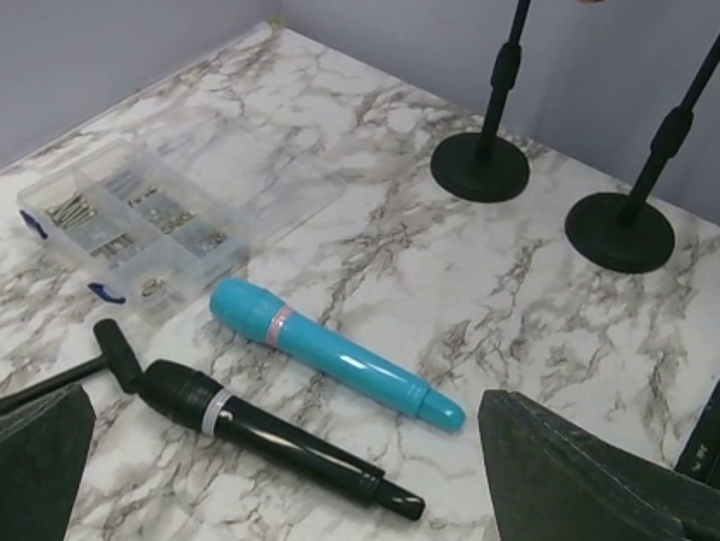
- In this picture, how far from the camera is the spot at pixel (371, 255) (cm)? Format: JSON
- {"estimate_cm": 67.8}
- Does the spot at pixel (400, 233) sit beyond the 200 cm mark from the camera? Format: JSON
- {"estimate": false}
- Of the spot at pixel (584, 147) and the spot at pixel (188, 238), which has the smaller depth? Format: JSON
- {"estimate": "spot at pixel (188, 238)"}
- In this picture, how far from the camera is the spot at pixel (24, 193) (cm)? Format: JSON
- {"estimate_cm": 64.7}
- Quick check: how far is the spot at pixel (379, 383) from the spot at pixel (371, 255) (cm)? Format: JSON
- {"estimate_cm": 17.2}
- Which has the larger distance to the camera, the spot at pixel (335, 68) or the spot at pixel (379, 383)? Format: JSON
- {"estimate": "spot at pixel (335, 68)"}
